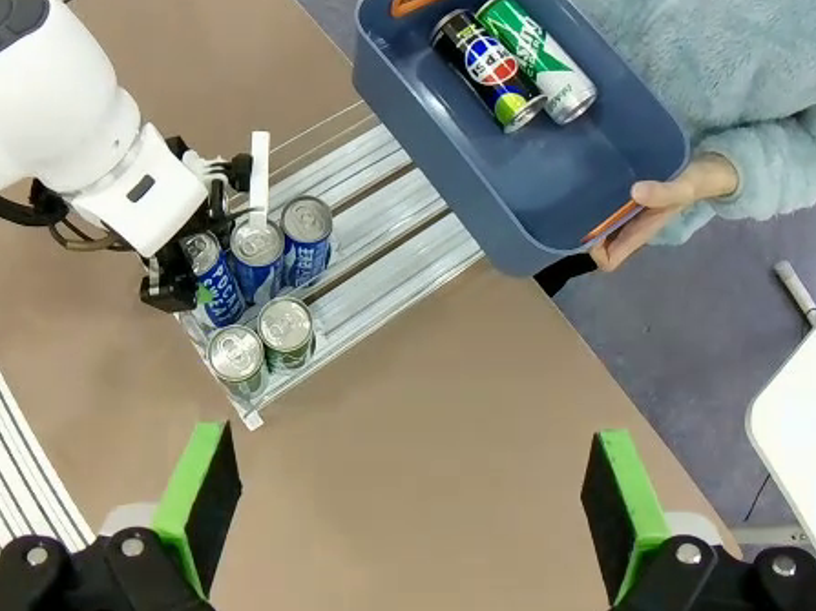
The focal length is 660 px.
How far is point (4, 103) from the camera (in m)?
0.323
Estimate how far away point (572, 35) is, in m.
0.608
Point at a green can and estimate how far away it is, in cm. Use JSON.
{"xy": [570, 92], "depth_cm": 59.8}
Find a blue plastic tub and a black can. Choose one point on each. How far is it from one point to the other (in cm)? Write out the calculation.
Blue plastic tub: pixel (537, 192), depth ≈ 62.4 cm
Black can: pixel (464, 42), depth ≈ 61.3 cm
Difference across the image ≈ 16.2 cm
Depth difference = 62.4 − 61.3 = 1.1 cm
Distance = √(difference across the image² + depth difference²) = √(16.2² + 1.1²) = 16.2 cm
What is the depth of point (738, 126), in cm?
61.8
